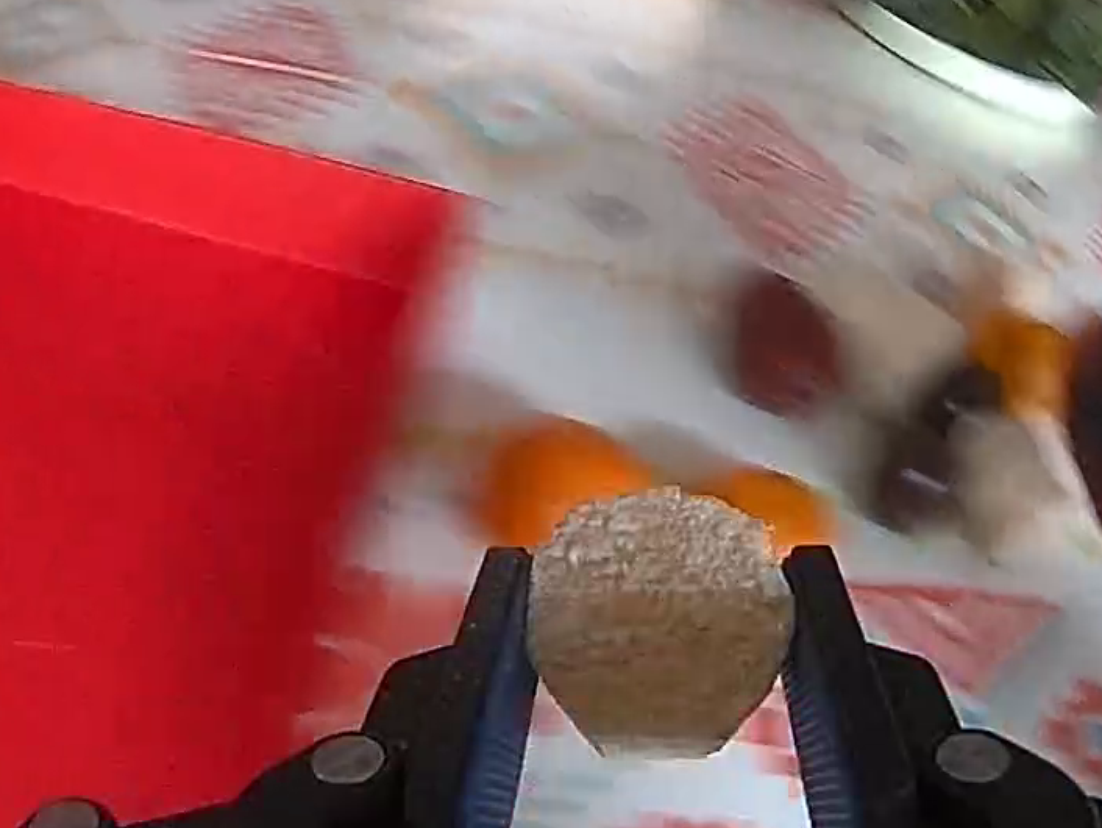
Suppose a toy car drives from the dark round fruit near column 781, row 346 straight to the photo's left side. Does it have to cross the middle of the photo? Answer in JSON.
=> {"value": "yes"}
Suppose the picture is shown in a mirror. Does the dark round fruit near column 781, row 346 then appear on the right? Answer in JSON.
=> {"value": "no"}
